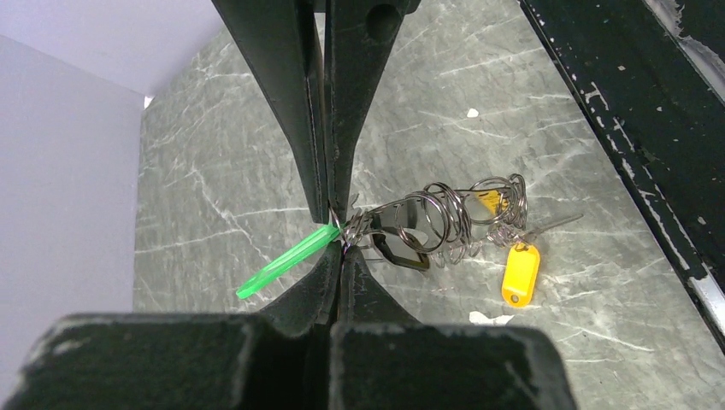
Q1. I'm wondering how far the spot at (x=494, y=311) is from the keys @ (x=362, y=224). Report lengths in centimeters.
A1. 18.7 cm

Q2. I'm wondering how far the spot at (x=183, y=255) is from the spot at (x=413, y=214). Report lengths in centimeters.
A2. 52.0 cm

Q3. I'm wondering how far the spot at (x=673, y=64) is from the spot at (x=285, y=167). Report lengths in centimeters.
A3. 38.0 cm

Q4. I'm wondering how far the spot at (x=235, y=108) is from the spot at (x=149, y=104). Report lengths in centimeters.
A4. 34.7 cm

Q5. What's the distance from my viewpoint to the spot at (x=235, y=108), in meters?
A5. 0.568 m

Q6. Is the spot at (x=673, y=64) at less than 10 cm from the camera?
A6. nope

